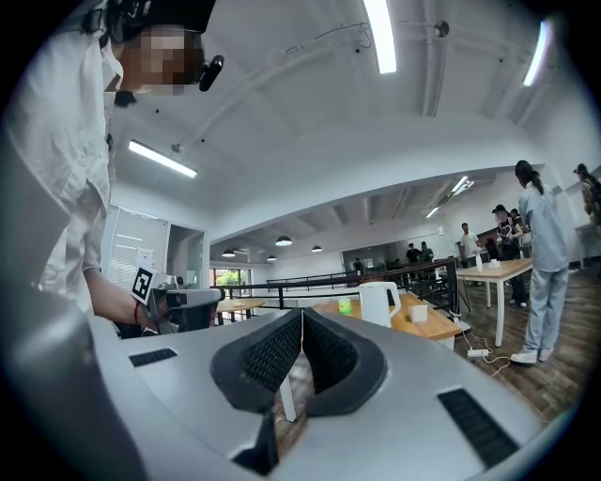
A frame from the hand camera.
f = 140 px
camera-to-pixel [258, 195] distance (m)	2.90
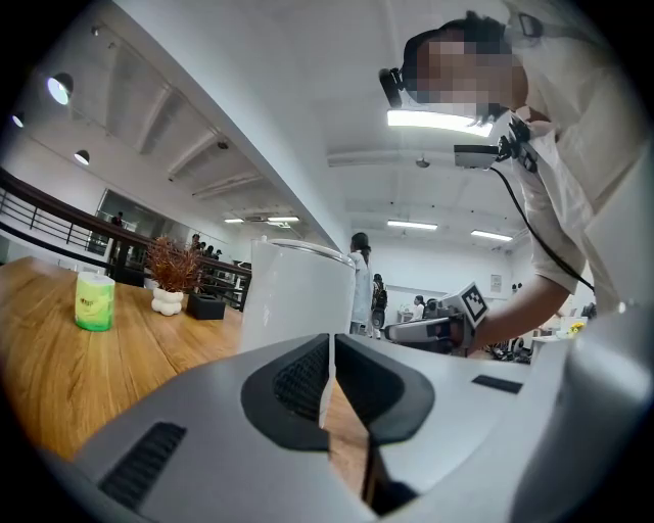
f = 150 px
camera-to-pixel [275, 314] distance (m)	0.14
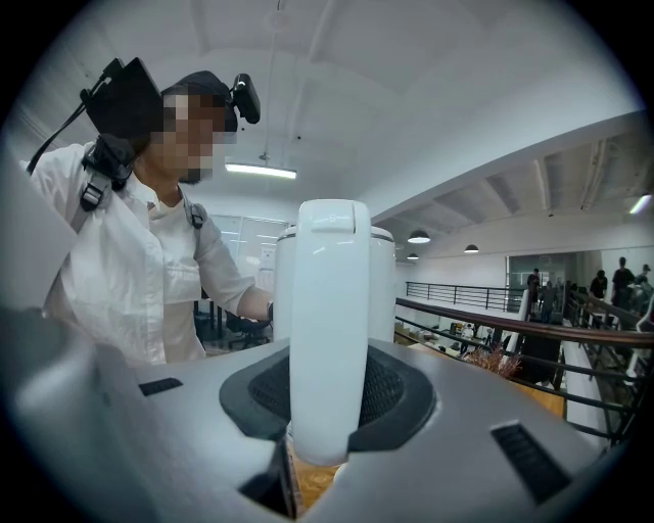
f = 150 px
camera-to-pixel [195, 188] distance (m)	3.02
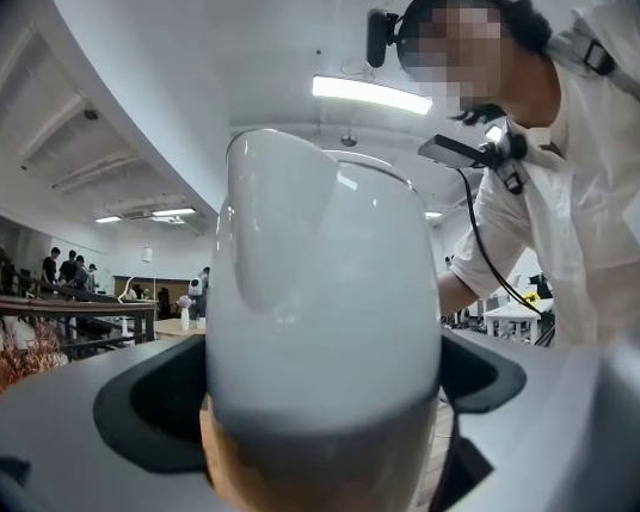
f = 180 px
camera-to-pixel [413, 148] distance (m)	2.58
